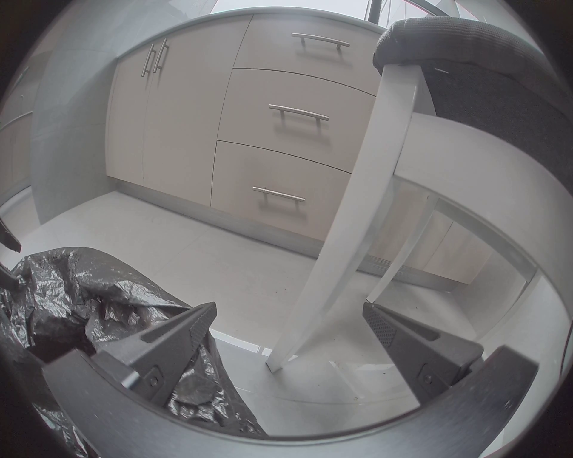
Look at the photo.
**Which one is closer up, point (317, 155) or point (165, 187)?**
point (317, 155)

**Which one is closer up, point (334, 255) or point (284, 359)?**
point (334, 255)

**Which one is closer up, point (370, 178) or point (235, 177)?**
point (370, 178)

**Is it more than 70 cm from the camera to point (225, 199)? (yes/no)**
no

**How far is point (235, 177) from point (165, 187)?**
32.4 cm

